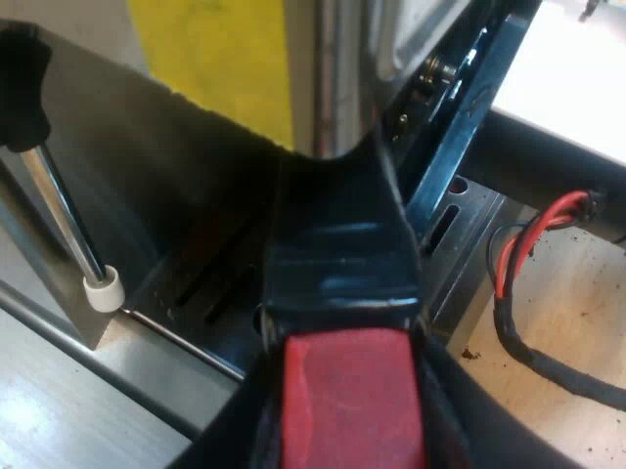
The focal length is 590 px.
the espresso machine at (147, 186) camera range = 22.9 centimeters
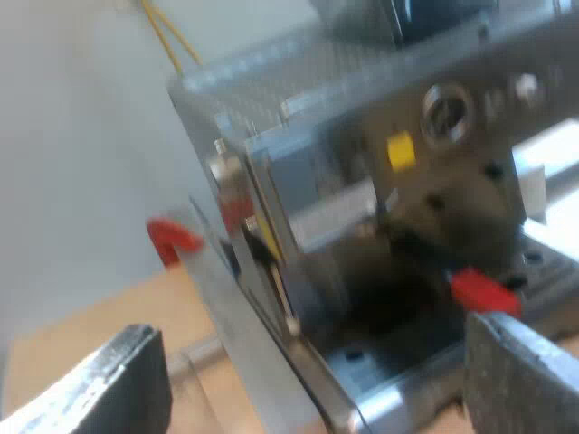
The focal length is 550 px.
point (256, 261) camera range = 52.3 centimeters
